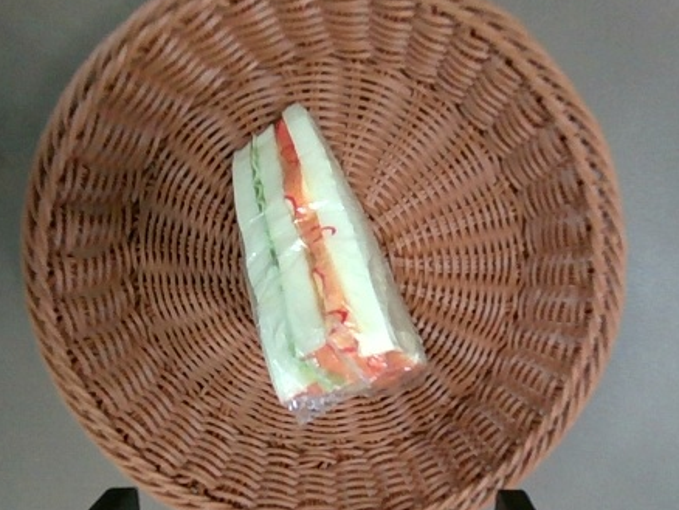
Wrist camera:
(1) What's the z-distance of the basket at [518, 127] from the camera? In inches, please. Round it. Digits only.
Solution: 12
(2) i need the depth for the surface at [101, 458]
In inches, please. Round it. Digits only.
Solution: 14
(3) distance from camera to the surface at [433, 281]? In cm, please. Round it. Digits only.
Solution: 32
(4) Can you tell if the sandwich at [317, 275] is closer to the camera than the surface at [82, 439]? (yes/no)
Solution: yes
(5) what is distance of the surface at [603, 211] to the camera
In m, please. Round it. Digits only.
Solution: 0.28
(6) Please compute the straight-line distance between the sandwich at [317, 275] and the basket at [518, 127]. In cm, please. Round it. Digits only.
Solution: 14
